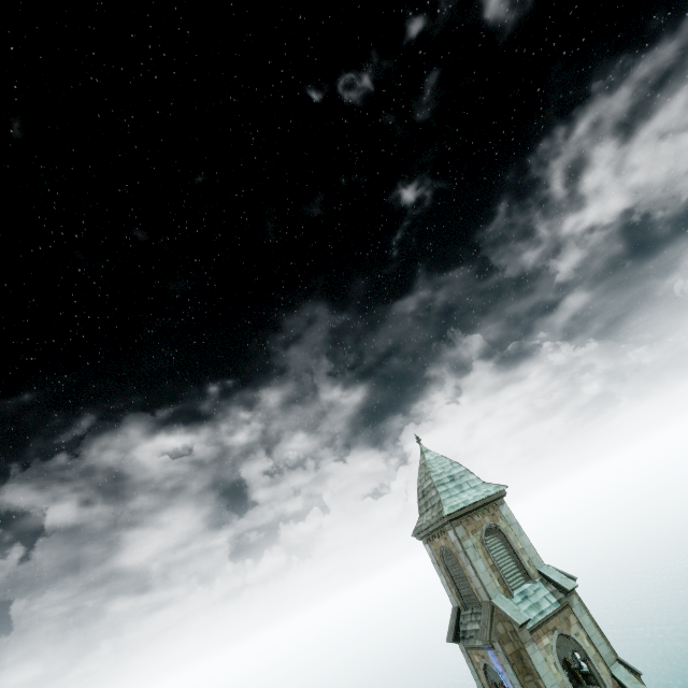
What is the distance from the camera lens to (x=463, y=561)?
2195 centimetres

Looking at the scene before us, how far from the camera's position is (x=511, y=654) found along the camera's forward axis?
18812mm

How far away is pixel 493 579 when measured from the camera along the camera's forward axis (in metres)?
21.0

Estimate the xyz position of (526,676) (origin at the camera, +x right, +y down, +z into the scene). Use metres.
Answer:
(9.67, 17.65, 18.25)

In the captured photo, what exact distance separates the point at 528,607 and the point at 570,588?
2.82 m

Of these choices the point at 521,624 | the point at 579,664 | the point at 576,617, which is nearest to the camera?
the point at 521,624

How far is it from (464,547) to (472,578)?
70.1 inches

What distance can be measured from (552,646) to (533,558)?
4.52 metres

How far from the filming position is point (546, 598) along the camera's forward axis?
2034cm

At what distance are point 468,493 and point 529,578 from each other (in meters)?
5.71

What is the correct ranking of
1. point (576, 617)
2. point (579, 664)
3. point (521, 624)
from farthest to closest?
point (579, 664) > point (576, 617) > point (521, 624)

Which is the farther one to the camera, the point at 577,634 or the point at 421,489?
the point at 421,489

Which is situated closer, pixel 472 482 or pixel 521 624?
pixel 521 624

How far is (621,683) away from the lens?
59.3ft

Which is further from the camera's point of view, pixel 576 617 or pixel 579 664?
pixel 579 664

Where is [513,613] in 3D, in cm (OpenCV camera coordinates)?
(943, 1500, 1916)

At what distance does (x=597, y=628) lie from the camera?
67.2ft

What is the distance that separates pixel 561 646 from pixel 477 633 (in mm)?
4367

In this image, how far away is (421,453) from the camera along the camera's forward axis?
28.1 metres

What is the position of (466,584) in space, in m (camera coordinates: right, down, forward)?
(7.93, 15.61, 22.34)

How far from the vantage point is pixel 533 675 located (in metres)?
18.1

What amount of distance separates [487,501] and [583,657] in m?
8.60

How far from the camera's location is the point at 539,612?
64.3 ft
